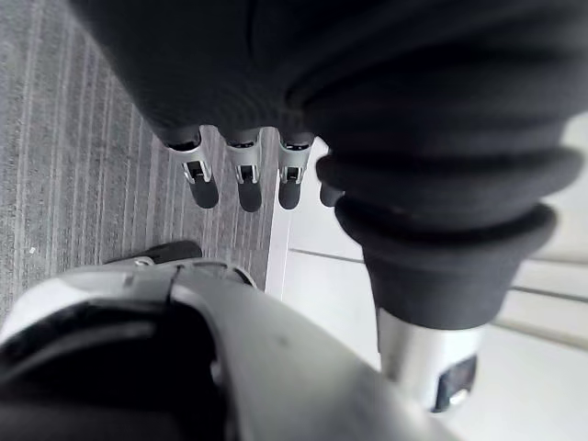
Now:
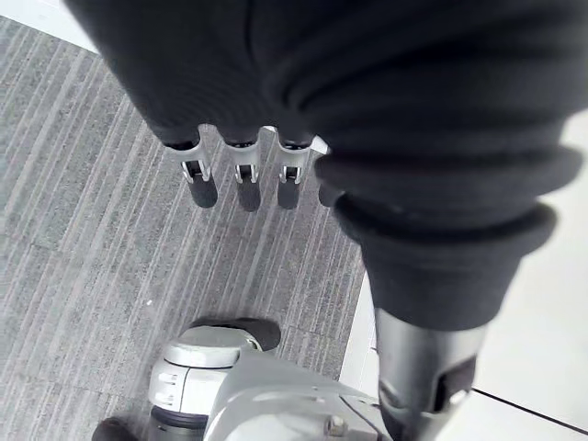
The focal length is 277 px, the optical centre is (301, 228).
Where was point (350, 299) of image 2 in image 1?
[266, 208]
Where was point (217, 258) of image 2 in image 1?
[103, 186]
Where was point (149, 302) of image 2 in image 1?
[32, 250]
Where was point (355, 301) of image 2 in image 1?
[271, 210]
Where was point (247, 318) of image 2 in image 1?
[160, 245]
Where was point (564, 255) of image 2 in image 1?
hidden
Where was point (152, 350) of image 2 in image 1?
hidden
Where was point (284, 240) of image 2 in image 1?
hidden
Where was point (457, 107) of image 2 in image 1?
on the gripper
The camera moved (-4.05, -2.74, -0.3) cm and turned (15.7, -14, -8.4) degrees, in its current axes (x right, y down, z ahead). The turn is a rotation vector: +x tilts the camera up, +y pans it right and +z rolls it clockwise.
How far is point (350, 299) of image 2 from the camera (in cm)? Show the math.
Same point in image 1: (266, 208)
Lens distortion: small
With the camera's turn undone = (266, 208) rotated by (-15.7, 14, 8.4) degrees = (332, 285)
Parallax in x = 332 - 350 = -18 px
Pixels from centre = 332 - 301 = 31 px
Depth = (focal length * move right - pixels from centre * move ahead) / parallax = (277 * (-4.05) - 31 * (-0.3)) / (-18) = (-1121.85 - (-9.3)) / (-18) = -1112.55 / (-18) = 61.8 cm
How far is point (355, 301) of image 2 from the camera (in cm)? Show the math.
Same point in image 1: (271, 210)
Lens distortion: small
With the camera's turn undone = (271, 210) rotated by (-15.7, 14, 8.4) degrees = (337, 288)
Parallax in x = 337 - 355 = -18 px
Pixels from centre = 337 - 301 = 36 px
Depth = (focal length * move right - pixels from centre * move ahead) / parallax = (277 * (-4.05) - 36 * (-0.3)) / (-18) = (-1121.85 - (-10.8)) / (-18) = -1111.05 / (-18) = 61.7 cm
